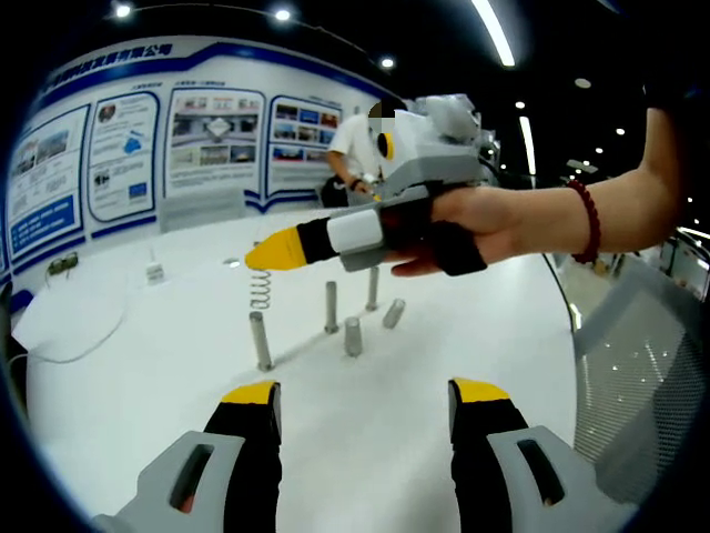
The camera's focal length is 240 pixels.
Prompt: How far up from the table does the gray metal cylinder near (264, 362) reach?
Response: It's 5.8 centimetres tall.

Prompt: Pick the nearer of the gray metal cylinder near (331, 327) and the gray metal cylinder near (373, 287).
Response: The gray metal cylinder near (331, 327), it seems.

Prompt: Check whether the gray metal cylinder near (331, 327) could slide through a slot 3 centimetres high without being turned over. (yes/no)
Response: no

